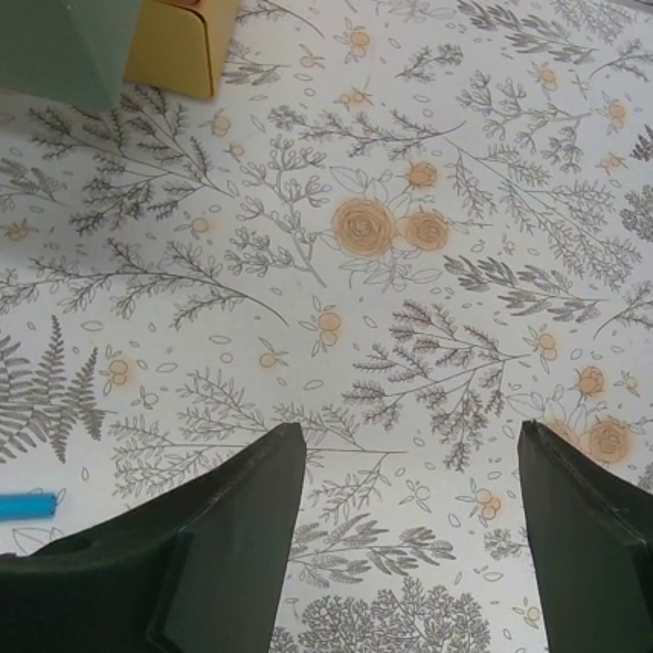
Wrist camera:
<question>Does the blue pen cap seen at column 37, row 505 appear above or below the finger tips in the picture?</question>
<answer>Below.</answer>
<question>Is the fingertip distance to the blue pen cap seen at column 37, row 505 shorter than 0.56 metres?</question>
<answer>Yep.</answer>
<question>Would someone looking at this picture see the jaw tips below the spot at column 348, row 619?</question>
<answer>Nope.</answer>
